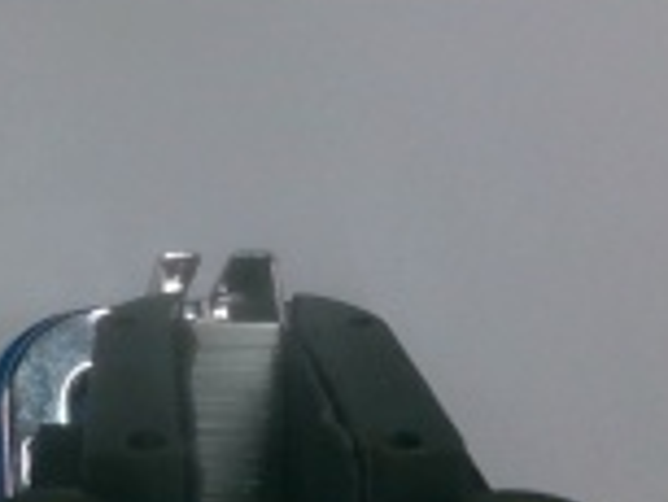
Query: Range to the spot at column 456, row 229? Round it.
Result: 18 centimetres, roughly.
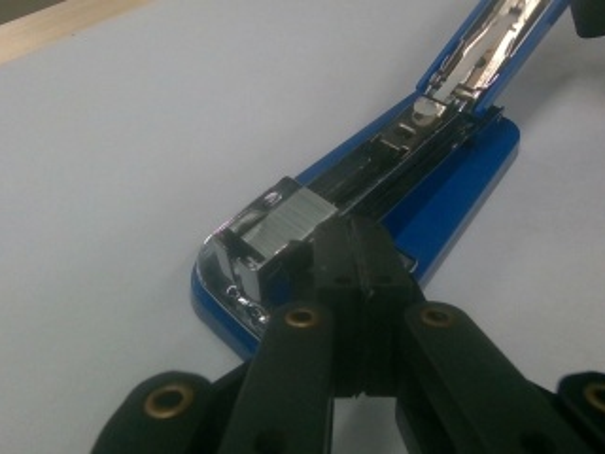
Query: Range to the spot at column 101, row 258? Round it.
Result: 14 centimetres, roughly.
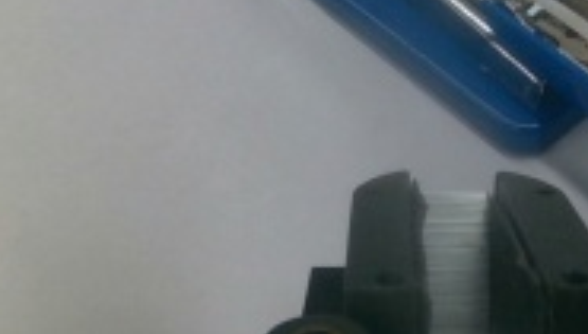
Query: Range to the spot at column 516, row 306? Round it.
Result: 8 centimetres, roughly.
